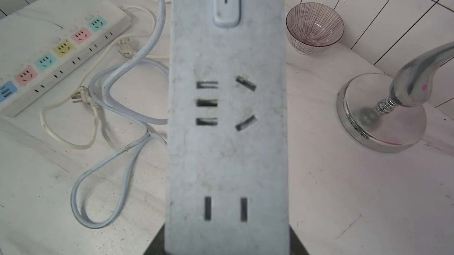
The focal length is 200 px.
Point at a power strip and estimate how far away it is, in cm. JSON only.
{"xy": [15, 90], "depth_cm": 37.3}
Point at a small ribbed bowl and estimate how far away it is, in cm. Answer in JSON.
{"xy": [315, 28], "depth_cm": 44.4}
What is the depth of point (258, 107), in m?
0.077
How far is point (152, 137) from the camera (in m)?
0.367
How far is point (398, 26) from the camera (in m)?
0.360
